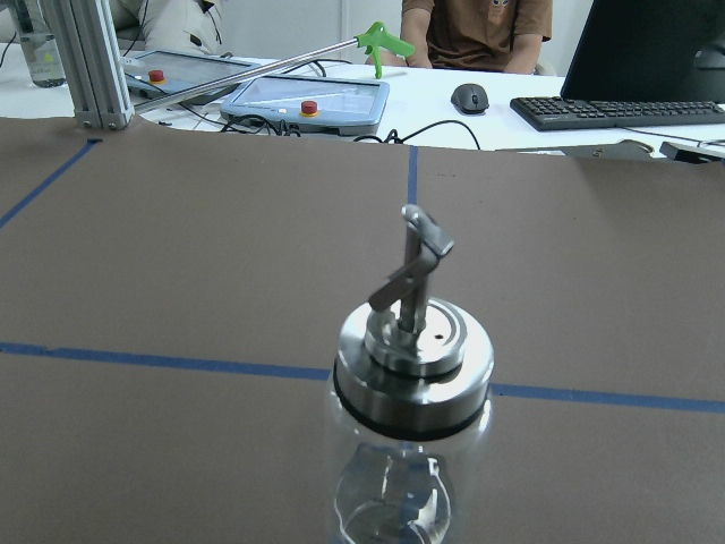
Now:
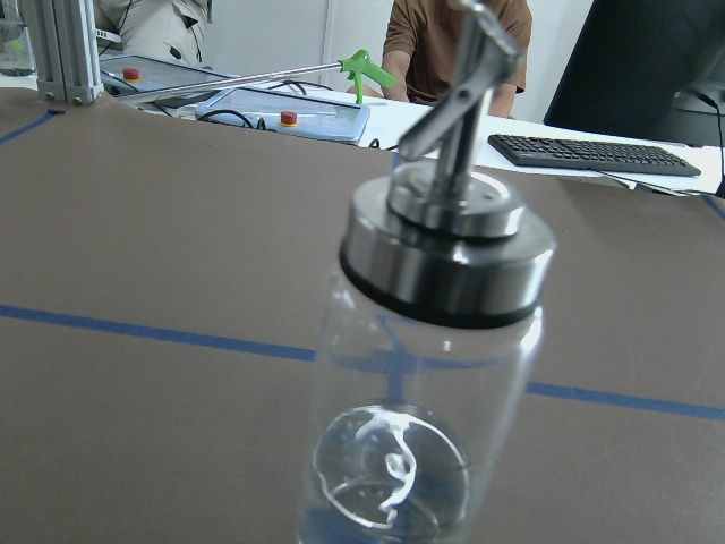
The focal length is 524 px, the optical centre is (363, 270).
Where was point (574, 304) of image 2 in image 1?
[580, 301]
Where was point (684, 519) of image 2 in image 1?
[663, 510]
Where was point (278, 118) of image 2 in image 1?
[299, 109]
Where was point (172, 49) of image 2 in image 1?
[192, 36]
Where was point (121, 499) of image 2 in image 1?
[193, 516]
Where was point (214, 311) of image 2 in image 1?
[253, 338]
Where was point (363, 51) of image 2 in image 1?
[378, 23]
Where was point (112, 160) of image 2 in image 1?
[151, 187]
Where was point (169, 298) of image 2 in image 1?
[213, 329]
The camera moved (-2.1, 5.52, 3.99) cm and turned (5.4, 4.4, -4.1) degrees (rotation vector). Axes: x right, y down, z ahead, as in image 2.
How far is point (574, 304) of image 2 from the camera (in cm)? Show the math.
Same point in image 1: (580, 301)
Lens distortion: small
Without the rotation = (580, 301) rotated by (-5.4, -4.4, 4.1) degrees = (532, 363)
Parallax in y = 363 - 304 = 59 px
Pixels from centre = 363 - 270 = 93 px
Depth = (focal length × move down - pixels from centre × move ahead) / parallax = (524 × 5.52 - 93 × 3.99) / 59 = (2892.48 - 371.07) / 59 = 2521.41 / 59 = 42.7 cm
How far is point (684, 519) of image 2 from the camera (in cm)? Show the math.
Same point in image 1: (663, 510)
Lens distortion: small
Without the rotation = (663, 510) rotated by (-5.4, -4.4, 4.1) degrees = (606, 582)
Parallax in x = 606 - 684 = -78 px
Pixels from centre = 606 - 363 = 243 px
Depth = (focal length × move right - pixels from centre × move ahead) / parallax = (524 × (-2.1) - 243 × 3.99) / (-78) = (-1100.4 - 969.57) / (-78) = -2069.97 / (-78) = 26.5 cm
